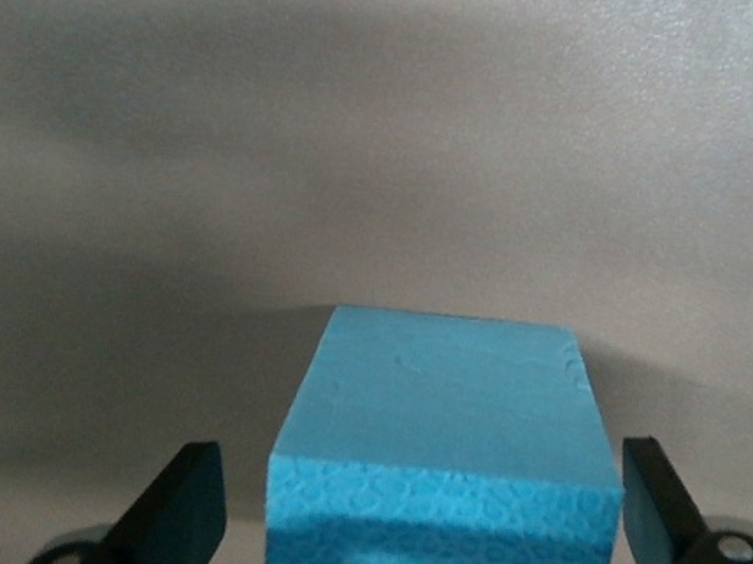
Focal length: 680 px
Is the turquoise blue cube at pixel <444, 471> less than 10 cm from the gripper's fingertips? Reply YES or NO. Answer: YES.
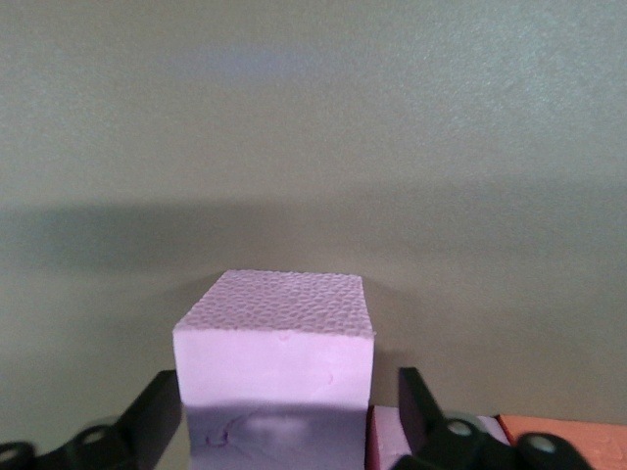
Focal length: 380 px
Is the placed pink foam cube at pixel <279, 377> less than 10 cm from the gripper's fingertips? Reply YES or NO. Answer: YES.
